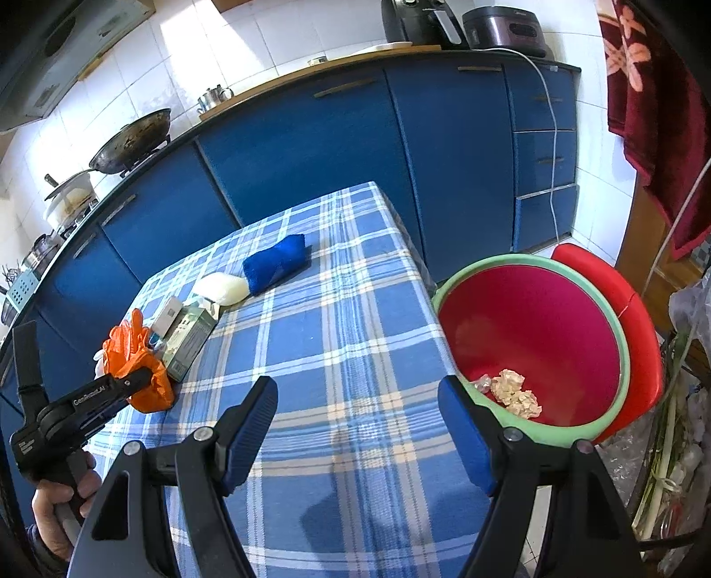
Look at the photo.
point-to-point distance the blue cloth seen at x=276, y=262–the pale yellow sponge seen at x=222, y=287 (centimetres) = 7
depth of the small box seen at x=189, y=338 (centimetres) = 25
distance from camera to the pale yellow sponge seen at x=222, y=287 (centimetres) = 29
camera range to pixel x=549, y=353 (centimetres) = 33
depth reading for the blue cloth seen at x=276, y=262 (centimetres) = 29
